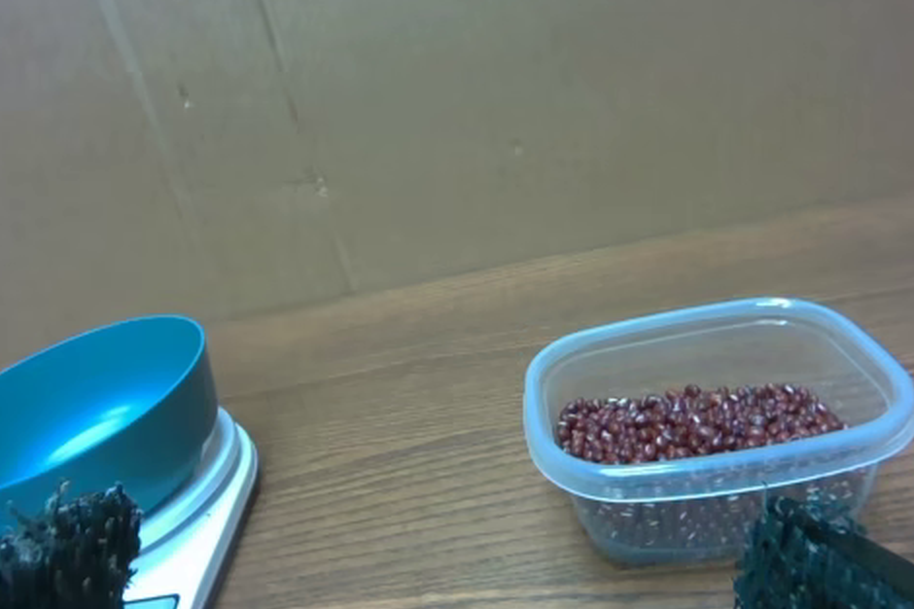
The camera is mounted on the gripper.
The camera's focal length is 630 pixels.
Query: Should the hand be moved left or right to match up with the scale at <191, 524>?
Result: Relative to the end effector, the scale at <191, 524> falls on the left.
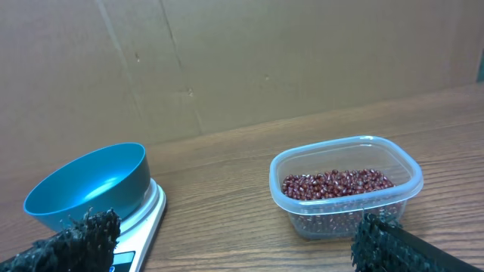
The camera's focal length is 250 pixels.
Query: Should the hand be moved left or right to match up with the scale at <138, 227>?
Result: Relative to the end effector, the scale at <138, 227> falls on the left.
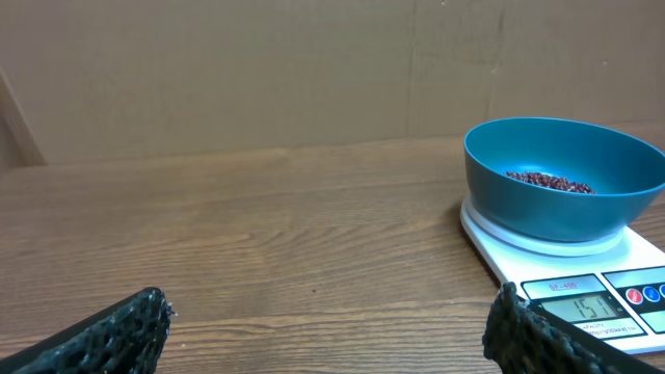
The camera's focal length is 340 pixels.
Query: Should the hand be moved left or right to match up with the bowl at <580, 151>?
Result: Relative to the end effector, the bowl at <580, 151> falls on the right.
